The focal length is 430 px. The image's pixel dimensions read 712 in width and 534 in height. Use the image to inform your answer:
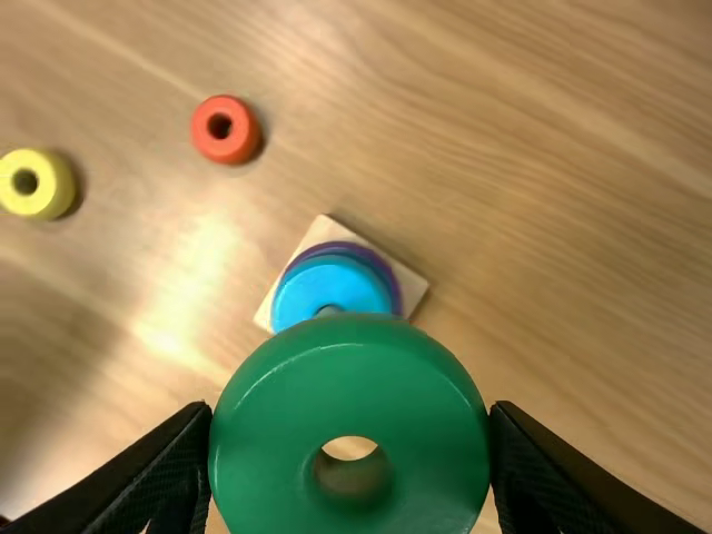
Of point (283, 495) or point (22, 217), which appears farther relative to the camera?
point (22, 217)

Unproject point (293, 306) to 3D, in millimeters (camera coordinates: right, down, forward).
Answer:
(-29, 19, 222)

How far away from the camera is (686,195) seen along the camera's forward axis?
282 millimetres

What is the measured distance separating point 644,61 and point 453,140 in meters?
0.13

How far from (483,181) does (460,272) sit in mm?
62

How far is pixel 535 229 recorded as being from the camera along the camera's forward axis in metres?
0.29

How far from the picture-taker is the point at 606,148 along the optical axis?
282mm

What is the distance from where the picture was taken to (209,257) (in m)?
0.30

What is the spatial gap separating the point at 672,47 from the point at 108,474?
14.43 inches

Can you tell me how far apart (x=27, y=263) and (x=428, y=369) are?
1.100 ft

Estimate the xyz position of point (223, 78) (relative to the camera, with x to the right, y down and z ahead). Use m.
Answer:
(-0.085, -0.129, 0.290)

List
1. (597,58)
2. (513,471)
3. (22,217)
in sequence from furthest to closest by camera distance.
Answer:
1. (22,217)
2. (597,58)
3. (513,471)

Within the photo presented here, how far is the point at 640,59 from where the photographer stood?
0.28 m

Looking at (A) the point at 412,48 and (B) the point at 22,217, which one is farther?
(B) the point at 22,217

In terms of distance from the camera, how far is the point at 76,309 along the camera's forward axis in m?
0.31

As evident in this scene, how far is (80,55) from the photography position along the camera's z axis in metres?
0.29

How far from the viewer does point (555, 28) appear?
27.7cm
